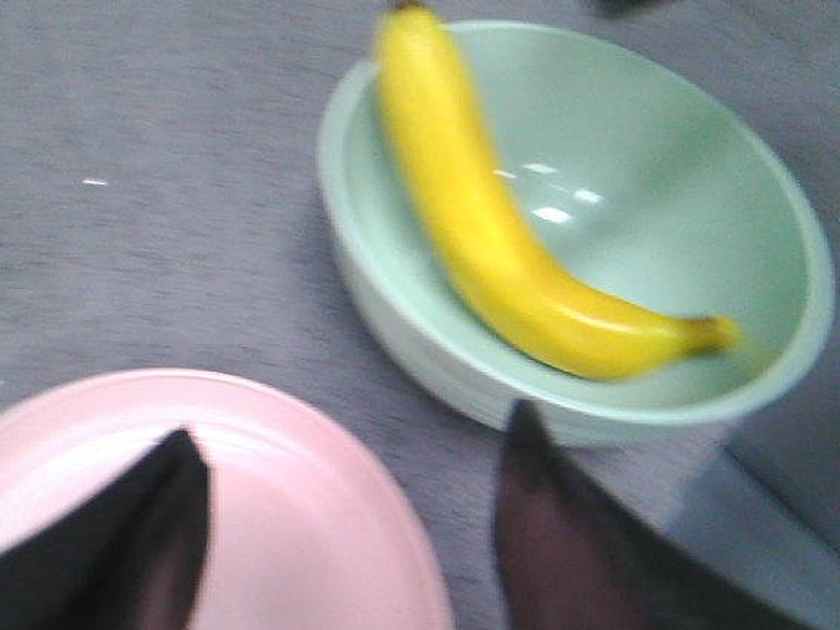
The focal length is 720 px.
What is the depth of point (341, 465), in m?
0.28
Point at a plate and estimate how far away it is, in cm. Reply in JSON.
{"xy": [322, 561], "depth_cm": 27.7}
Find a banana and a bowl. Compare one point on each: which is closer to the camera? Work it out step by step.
Banana: at (486, 222), depth ≈ 29.7 cm
Bowl: at (662, 222), depth ≈ 34.7 cm
Comparison: 29.7 < 34.7
Closer: banana
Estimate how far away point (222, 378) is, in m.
0.29
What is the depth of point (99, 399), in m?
0.28
